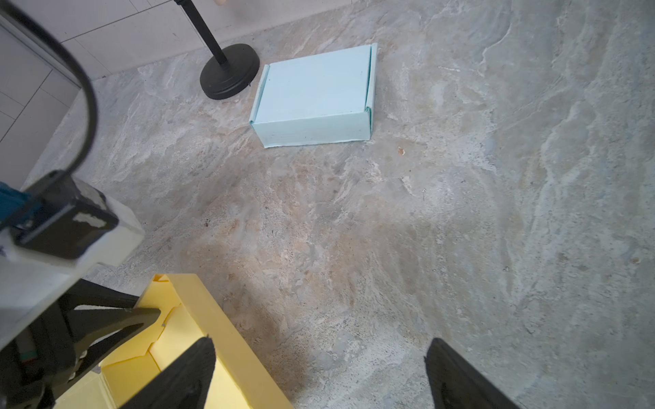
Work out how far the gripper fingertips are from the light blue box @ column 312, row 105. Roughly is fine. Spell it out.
twenty-six centimetres
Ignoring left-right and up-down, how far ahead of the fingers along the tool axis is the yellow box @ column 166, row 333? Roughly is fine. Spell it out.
ten centimetres
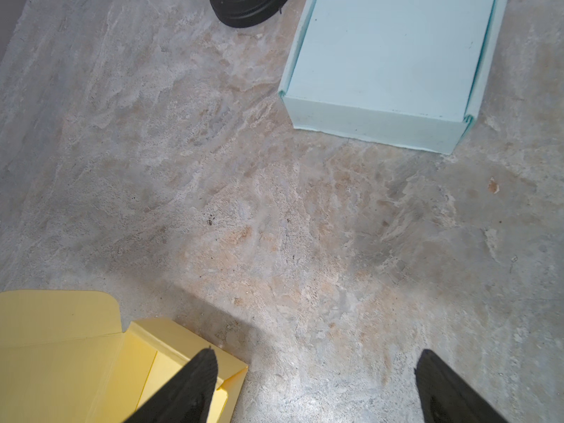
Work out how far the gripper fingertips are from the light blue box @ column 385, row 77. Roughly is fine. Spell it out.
nineteen centimetres
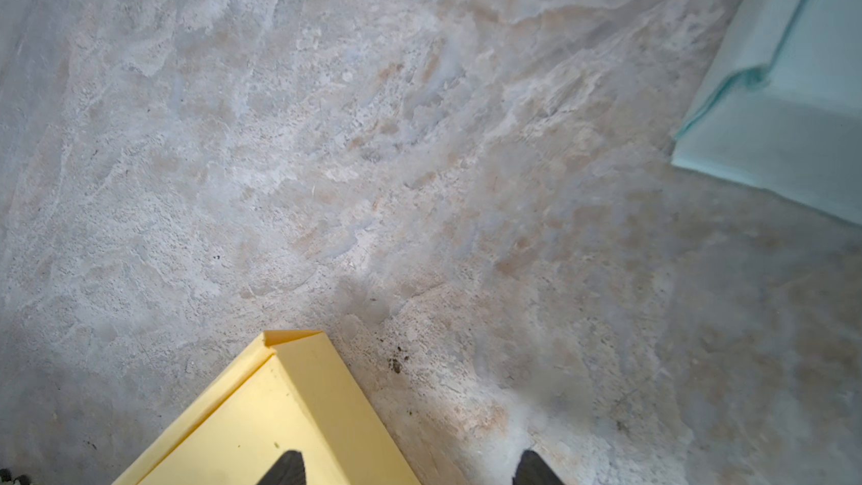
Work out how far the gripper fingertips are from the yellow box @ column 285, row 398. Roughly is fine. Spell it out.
five centimetres
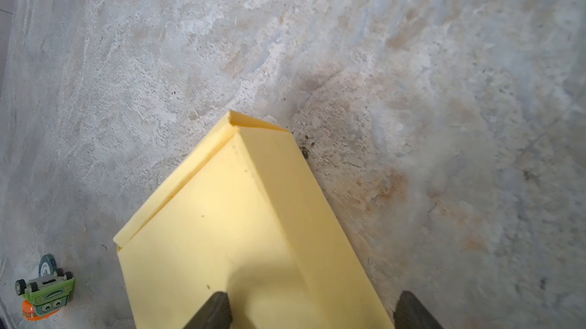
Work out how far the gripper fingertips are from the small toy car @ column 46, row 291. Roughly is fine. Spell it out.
twenty-eight centimetres
